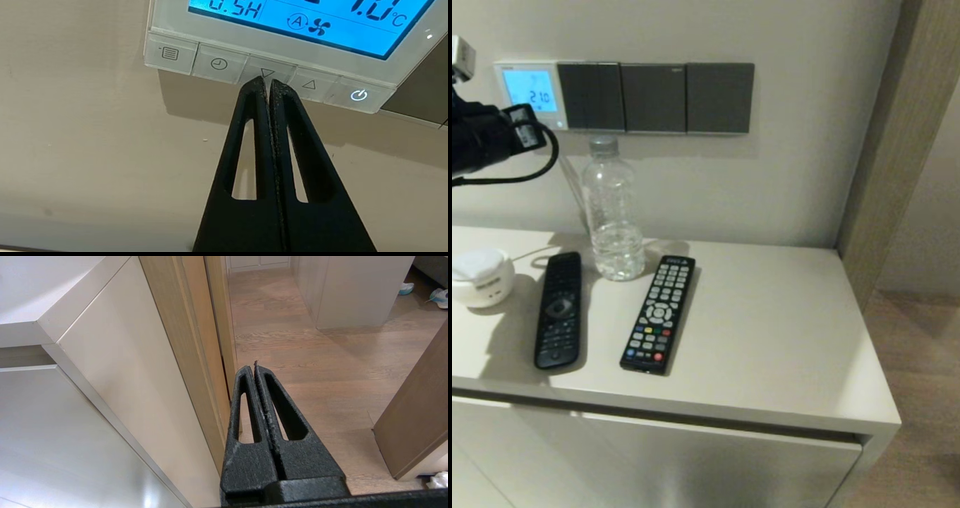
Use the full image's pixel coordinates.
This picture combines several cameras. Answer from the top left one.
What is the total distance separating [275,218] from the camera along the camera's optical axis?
0.080 m

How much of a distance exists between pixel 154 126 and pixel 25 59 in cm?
6.2

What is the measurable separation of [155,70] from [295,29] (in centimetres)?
6.4

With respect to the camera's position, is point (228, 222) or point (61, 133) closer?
point (228, 222)

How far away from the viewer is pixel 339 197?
84 mm

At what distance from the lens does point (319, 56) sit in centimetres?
11.7

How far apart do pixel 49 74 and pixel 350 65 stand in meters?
0.120

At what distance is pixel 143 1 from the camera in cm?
12.4

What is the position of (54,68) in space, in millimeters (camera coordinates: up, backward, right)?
(24, -151, -69)

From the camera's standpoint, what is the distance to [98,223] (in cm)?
26.8

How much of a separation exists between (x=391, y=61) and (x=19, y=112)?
163 millimetres

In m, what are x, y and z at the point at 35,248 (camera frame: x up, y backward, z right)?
(-0.098, -0.307, -0.152)

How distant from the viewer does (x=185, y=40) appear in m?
0.115

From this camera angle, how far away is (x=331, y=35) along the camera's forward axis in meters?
0.111

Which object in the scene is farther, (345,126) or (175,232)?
(175,232)

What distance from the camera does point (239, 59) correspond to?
4.67 inches

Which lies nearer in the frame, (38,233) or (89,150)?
(89,150)
